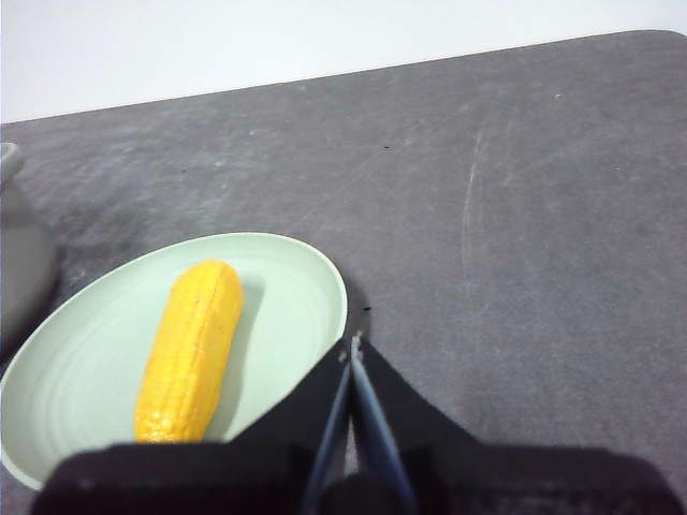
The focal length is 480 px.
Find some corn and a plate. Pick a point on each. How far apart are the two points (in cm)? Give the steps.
Corn: pixel (187, 362), depth ~ 24.5 cm
Plate: pixel (72, 380), depth ~ 29.5 cm
Gap across the image ~ 8.9 cm
Depth gap = 29.5 - 24.5 = 5.0 cm
Straight-line distance = sqrt(gap across the image**2 + depth gap**2) = sqrt(8.9**2 + 5.0**2) = 10.2 cm
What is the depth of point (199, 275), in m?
0.30
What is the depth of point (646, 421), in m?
0.22
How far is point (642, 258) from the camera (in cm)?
30.7
